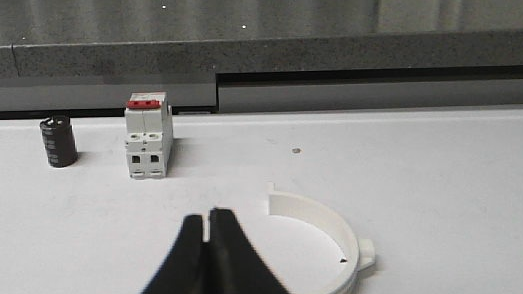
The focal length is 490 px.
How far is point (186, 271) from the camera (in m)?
0.09
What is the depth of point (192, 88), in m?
0.58
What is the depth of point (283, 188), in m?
0.45
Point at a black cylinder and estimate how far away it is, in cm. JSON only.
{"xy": [55, 127], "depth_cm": 48.8}
